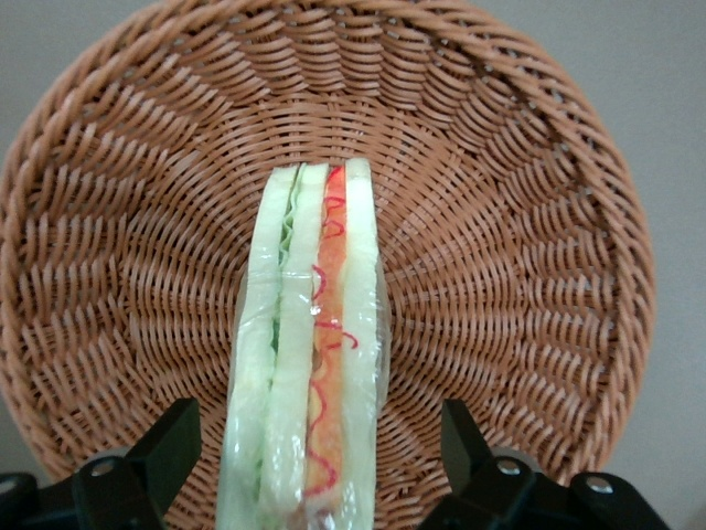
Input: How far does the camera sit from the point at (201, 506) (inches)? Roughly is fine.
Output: I'd say 9 in.
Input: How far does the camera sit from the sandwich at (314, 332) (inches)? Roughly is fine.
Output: I'd say 6 in.
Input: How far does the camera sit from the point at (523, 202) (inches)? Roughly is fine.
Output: I'd say 8 in.
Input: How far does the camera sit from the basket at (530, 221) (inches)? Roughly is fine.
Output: I'd say 8 in.
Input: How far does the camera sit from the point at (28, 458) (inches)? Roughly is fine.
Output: I'd say 10 in.
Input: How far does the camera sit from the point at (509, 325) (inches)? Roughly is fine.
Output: I'd say 9 in.
